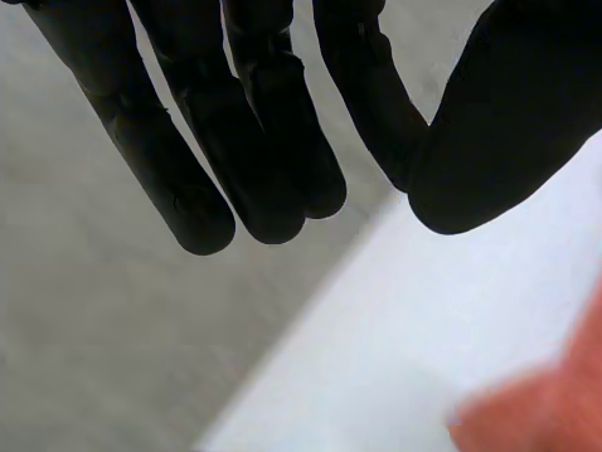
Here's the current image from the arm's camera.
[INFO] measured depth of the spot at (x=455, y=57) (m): 0.768
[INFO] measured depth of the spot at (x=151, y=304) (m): 0.650
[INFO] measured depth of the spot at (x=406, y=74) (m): 0.744
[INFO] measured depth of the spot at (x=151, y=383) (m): 0.665
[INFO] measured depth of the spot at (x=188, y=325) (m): 0.670
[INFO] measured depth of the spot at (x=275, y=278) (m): 0.706
